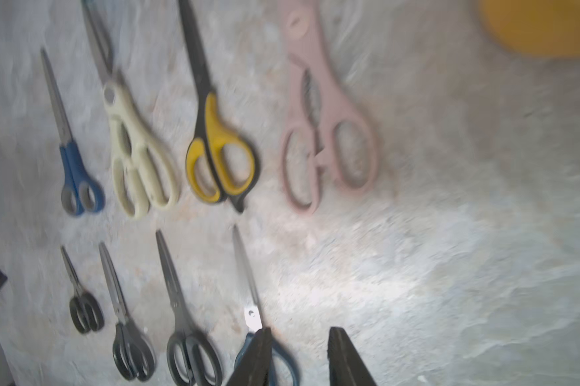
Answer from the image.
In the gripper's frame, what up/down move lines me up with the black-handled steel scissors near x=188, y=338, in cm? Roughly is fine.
15 centimeters down.
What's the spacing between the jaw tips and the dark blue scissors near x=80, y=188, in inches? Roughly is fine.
Roughly 13 inches.
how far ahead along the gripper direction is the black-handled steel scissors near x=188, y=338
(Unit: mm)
Roughly 100 millimeters.
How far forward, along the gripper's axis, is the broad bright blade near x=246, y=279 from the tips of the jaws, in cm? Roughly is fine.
Roughly 10 centimeters.
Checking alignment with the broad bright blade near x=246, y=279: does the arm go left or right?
Left.
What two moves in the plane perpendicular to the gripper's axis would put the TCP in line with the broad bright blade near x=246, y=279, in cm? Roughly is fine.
6 centimeters to the left, 7 centimeters down.
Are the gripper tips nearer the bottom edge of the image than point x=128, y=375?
No.
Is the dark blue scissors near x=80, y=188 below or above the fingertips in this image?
Above.
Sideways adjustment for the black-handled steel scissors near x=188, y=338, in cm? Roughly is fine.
13 centimeters to the left.
